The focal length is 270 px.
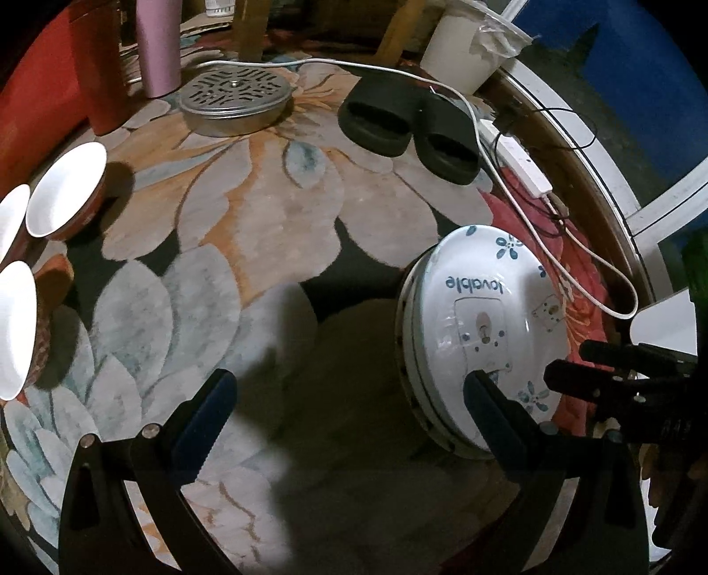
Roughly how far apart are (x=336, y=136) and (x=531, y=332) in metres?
0.307

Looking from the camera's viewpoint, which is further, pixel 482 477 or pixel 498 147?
pixel 498 147

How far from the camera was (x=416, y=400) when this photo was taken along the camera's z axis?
6.68 inches

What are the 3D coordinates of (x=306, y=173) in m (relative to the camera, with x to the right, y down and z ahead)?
(-0.047, -0.122, 0.253)

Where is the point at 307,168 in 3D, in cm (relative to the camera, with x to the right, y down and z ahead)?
(-4.7, -12.9, 25.5)

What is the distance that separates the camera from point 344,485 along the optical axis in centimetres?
16.6

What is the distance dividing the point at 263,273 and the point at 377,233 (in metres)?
0.111

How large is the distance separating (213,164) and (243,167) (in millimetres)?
34

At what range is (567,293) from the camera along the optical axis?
1.081 ft

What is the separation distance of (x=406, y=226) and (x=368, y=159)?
0.098 meters

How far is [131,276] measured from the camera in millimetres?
168

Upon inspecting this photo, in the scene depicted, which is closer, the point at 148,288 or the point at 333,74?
the point at 148,288

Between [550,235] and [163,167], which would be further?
[550,235]

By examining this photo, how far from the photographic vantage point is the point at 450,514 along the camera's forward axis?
0.171 meters

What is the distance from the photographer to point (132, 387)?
143 mm

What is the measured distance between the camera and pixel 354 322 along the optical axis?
0.214 meters

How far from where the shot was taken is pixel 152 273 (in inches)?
6.92
